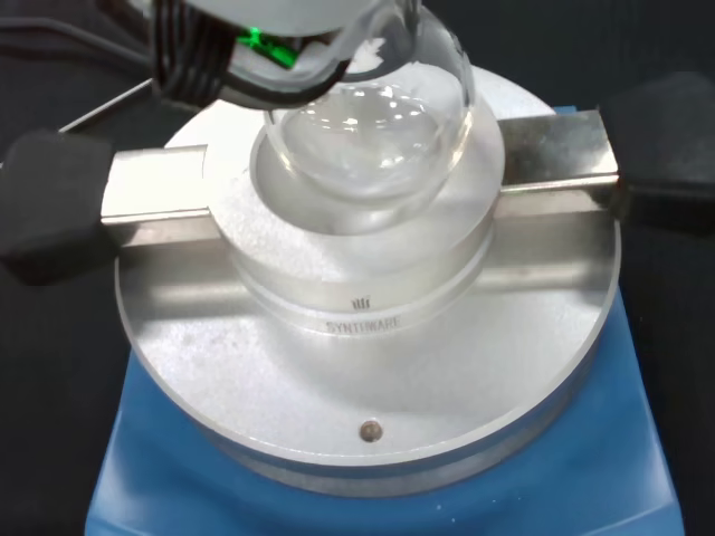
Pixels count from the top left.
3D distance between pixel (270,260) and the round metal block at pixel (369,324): 1.2 inches.
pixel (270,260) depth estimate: 6.4 inches.
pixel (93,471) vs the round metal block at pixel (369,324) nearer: The round metal block at pixel (369,324).
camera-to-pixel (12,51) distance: 15.5 inches.
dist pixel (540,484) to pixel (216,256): 4.3 inches.
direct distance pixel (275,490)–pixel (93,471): 4.2 inches.
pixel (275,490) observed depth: 7.6 inches.
